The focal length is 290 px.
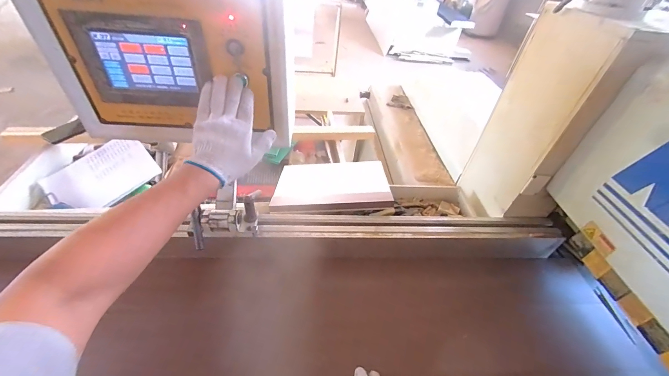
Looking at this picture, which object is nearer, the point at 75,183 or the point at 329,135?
the point at 75,183

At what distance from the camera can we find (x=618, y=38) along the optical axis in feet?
1.657

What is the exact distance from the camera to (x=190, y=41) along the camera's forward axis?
47.5cm

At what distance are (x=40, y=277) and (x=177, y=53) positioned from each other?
379 mm

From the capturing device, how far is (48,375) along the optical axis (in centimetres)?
23.4

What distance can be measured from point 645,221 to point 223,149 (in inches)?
28.62

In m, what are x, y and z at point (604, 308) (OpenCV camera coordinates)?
(0.669, 0.298, 0.710)

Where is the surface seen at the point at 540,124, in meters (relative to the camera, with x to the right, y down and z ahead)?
(0.482, -0.149, 0.670)

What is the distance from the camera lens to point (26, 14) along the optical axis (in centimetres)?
45.1

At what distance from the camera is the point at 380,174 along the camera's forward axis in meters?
0.909

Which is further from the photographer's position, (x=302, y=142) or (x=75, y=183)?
(x=302, y=142)

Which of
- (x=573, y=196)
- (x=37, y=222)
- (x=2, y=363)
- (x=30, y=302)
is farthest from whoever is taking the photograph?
(x=37, y=222)

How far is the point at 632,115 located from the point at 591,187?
0.150 meters

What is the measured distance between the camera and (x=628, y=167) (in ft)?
1.730

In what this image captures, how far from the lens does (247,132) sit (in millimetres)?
474

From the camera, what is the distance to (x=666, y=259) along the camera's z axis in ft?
1.544

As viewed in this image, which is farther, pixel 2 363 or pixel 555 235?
pixel 555 235

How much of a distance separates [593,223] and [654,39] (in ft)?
1.132

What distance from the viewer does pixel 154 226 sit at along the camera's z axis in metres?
0.374

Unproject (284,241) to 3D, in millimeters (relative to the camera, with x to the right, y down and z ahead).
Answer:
(-117, 125, 665)

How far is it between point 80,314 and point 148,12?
1.448ft

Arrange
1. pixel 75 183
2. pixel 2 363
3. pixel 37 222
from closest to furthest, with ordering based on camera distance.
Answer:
pixel 2 363, pixel 37 222, pixel 75 183

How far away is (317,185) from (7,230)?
29.98 inches
